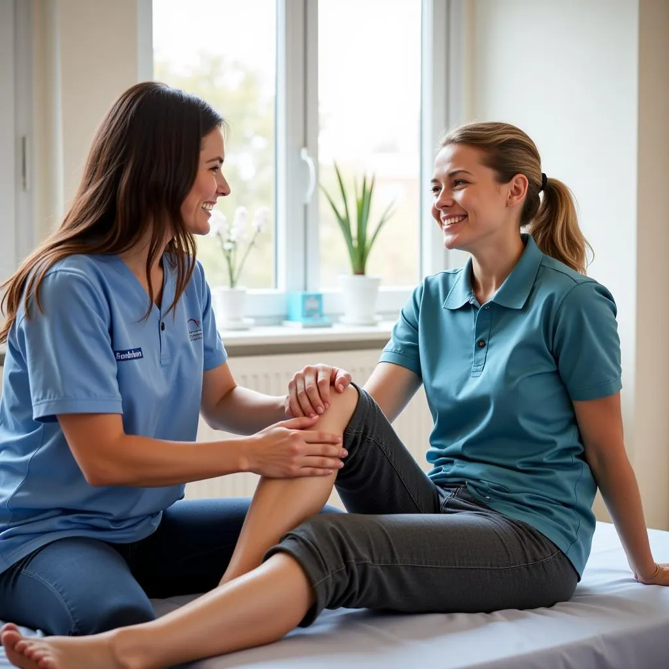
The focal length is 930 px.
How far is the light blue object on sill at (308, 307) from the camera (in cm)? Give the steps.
Edges: (284, 322), (331, 322)
Physical size: about 16.4 cm
Size in pixels = 331 - 284 = 47 px
Distance = focal length * physical size / size in pixels = 930 * 16.4 / 47 = 324.5 cm
